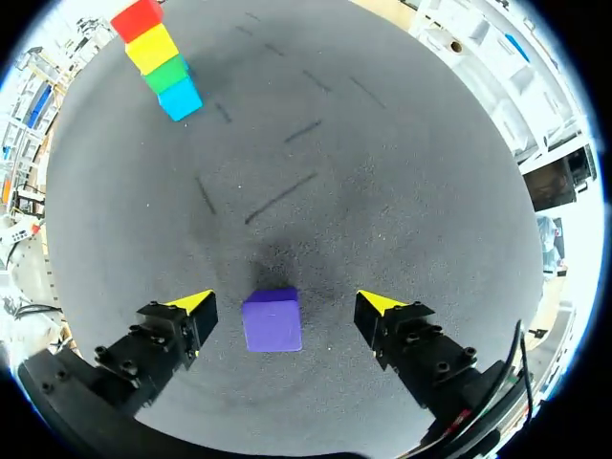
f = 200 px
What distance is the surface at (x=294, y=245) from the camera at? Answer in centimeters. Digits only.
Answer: 13.0
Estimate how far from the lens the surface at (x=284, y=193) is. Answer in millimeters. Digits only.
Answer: 134
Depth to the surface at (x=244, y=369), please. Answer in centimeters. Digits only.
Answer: 12.0
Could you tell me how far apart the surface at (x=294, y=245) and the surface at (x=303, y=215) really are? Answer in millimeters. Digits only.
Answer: 20
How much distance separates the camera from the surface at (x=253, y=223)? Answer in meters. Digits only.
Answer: 0.133
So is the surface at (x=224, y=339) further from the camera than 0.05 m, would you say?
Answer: Yes.
